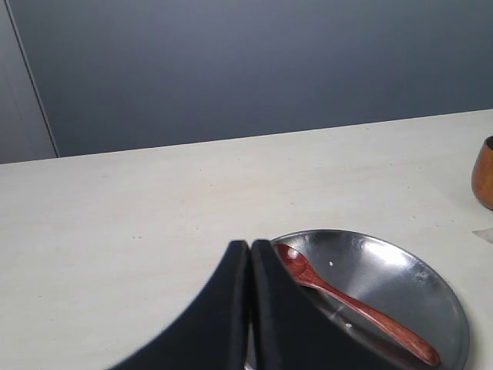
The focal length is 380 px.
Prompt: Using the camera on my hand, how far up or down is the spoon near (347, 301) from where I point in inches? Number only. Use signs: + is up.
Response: -6.0

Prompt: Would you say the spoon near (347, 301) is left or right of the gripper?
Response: right

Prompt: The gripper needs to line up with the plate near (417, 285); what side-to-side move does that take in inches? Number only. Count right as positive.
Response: 6.0

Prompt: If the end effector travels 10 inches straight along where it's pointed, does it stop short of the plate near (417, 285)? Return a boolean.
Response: false

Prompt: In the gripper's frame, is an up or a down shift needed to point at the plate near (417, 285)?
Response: down

